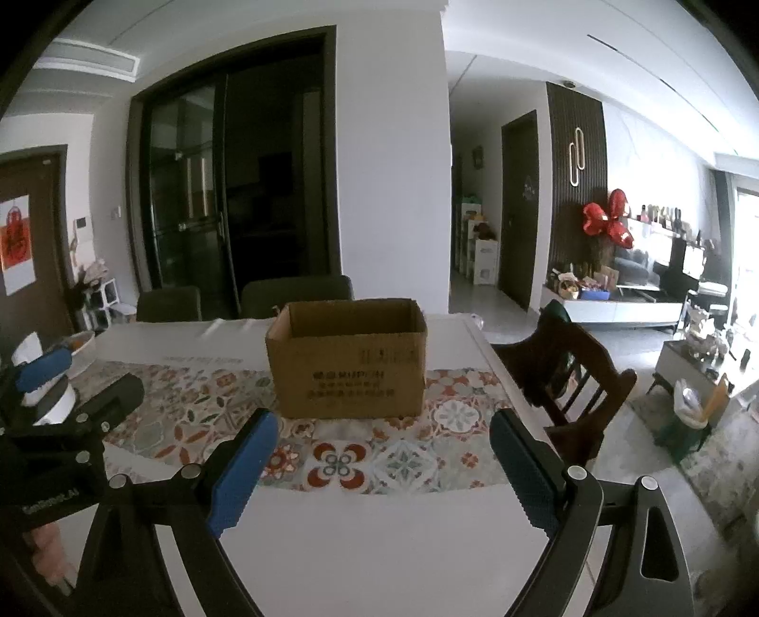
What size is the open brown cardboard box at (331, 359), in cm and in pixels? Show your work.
Actual size ≈ 22.7 cm
Edge pixels: (268, 362), (425, 357)
Apparent size = √((425 - 268)² + (362 - 357)²) = 157 px
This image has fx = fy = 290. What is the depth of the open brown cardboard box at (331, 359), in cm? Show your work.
Distance from the camera = focal length × actual size / apparent size = 290 × 22.7 / 157 = 41.9 cm
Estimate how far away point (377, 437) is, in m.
0.417
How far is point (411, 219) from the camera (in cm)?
146.5
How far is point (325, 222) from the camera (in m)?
1.562
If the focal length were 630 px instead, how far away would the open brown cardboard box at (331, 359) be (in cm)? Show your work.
Distance from the camera = focal length × actual size / apparent size = 630 × 22.7 / 157 = 91.1 cm
